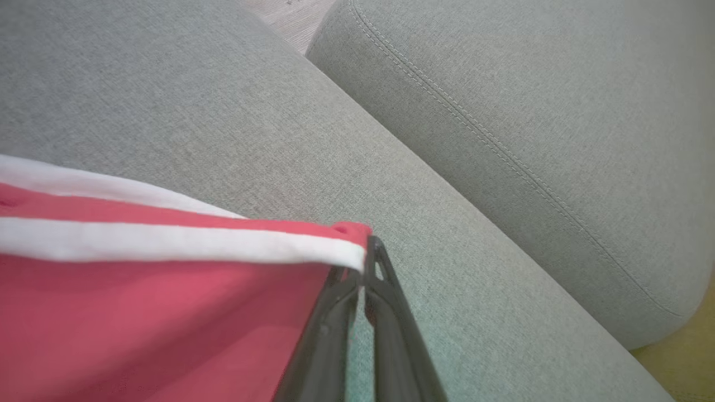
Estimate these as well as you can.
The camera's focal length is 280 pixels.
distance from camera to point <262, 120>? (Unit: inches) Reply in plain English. The camera sees point <262, 120> at a depth of 6.4 inches.
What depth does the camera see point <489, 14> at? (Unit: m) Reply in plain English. Point <489, 14> has a depth from the camera of 0.299 meters.
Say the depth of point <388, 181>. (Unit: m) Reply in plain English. The depth of point <388, 181> is 0.177 meters.
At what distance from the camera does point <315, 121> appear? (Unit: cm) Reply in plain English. The z-distance from the camera to point <315, 121> is 17.7 centimeters.
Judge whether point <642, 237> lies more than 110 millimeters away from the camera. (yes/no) yes
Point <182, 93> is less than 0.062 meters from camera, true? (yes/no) no
